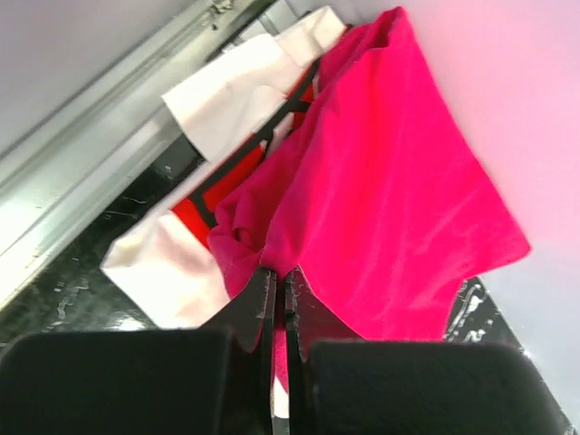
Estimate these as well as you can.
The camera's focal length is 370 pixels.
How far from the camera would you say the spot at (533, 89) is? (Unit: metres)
About 0.210 m.
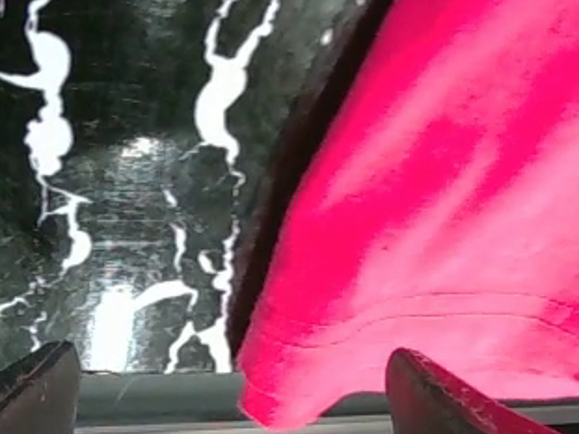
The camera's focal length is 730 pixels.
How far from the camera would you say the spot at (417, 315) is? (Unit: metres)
About 0.186 m.
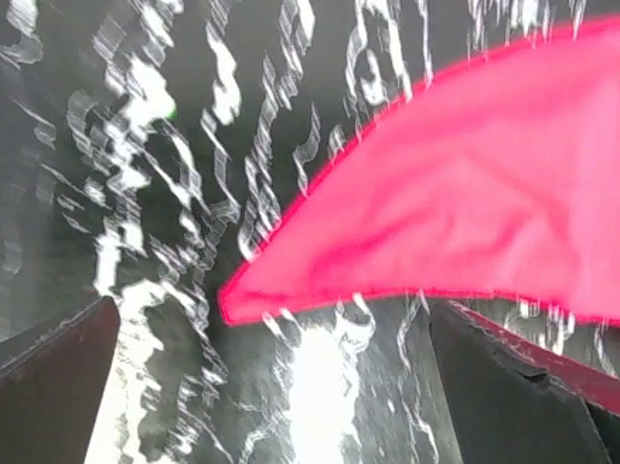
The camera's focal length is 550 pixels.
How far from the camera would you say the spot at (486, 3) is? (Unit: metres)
About 0.439 m.
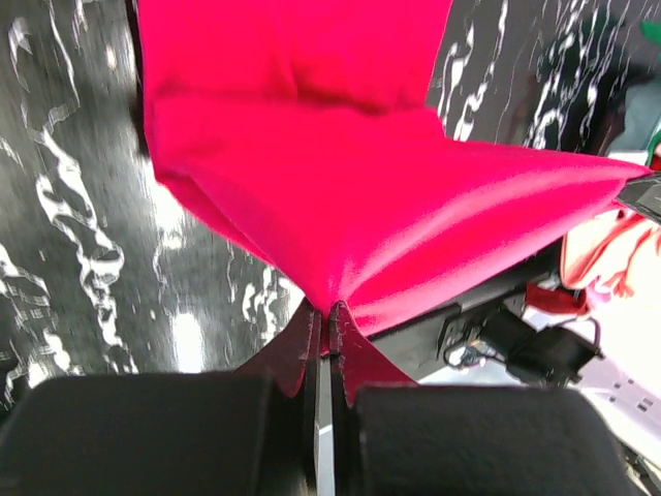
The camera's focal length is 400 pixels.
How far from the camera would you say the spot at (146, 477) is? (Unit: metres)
About 0.029 m.
